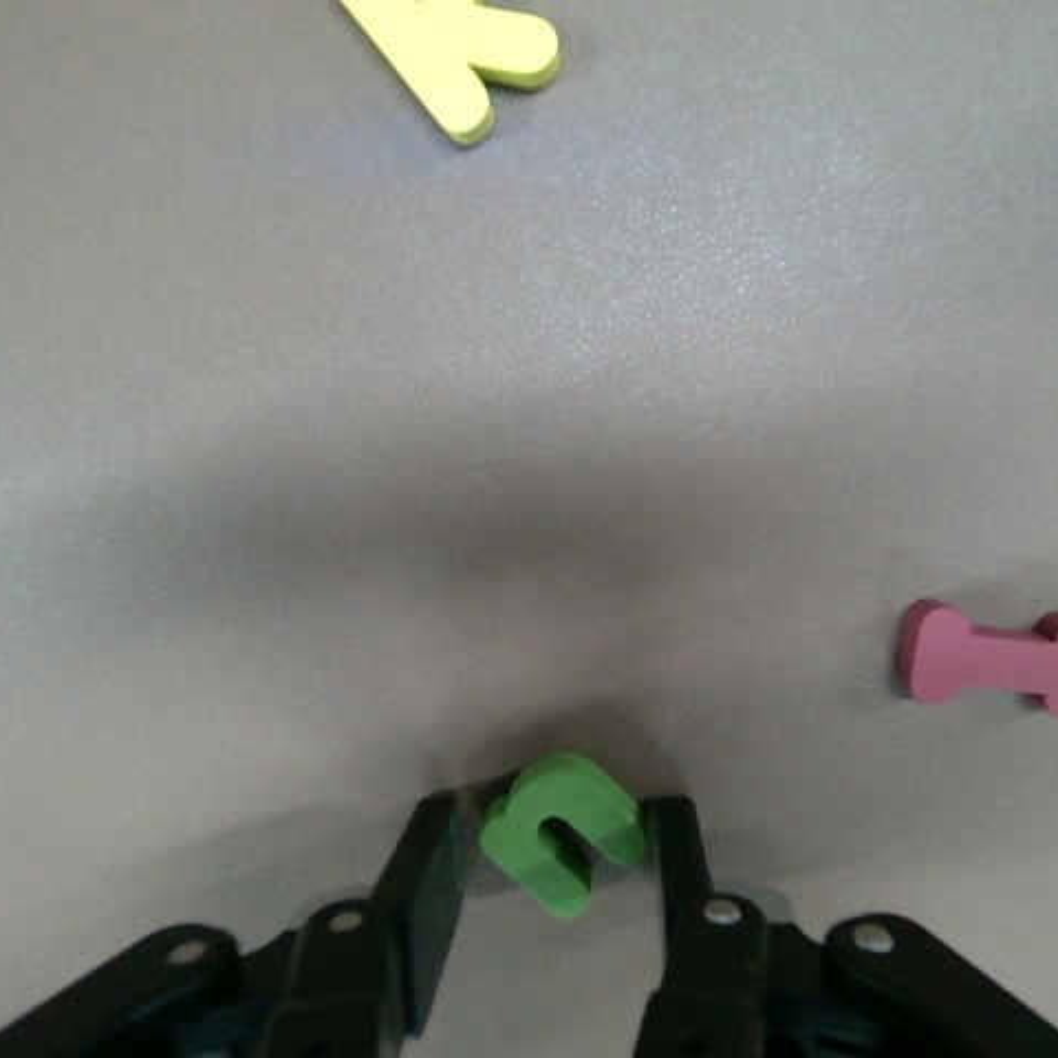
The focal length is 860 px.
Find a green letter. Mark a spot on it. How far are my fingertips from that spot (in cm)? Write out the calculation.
Where the fingertips would meet: at (557, 843), depth ≈ 16.4 cm
Green letter: at (563, 785), depth ≈ 14.5 cm
Forward = object depth − fingertip depth = 14.5 − 16.4 = -1.9 cm
Right of the fingertips ≈ 0.2 cm
Down from the fingertips ≈ -1.7 cm
Total distance = √(forward² + right² + down²) = √((-1.9)² + 0.2² + (-1.7)²) = 2.6 cm
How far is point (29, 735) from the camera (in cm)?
15.0
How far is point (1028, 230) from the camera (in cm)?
13.8
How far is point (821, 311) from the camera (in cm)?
13.9
